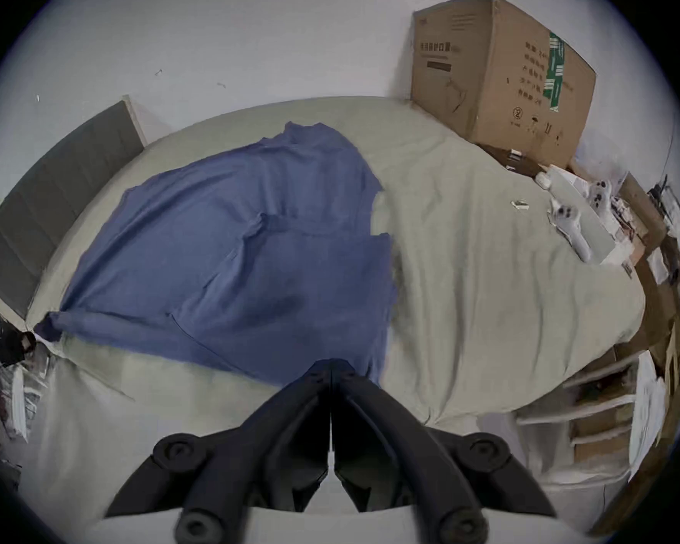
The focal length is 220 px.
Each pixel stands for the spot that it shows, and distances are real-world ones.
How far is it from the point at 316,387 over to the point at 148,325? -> approximately 23.0 cm
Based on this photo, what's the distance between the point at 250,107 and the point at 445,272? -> approximately 115.7 cm
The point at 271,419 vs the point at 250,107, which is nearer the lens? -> the point at 271,419
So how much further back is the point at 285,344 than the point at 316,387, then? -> approximately 9.0 cm
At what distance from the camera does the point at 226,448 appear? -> approximately 4.3 cm
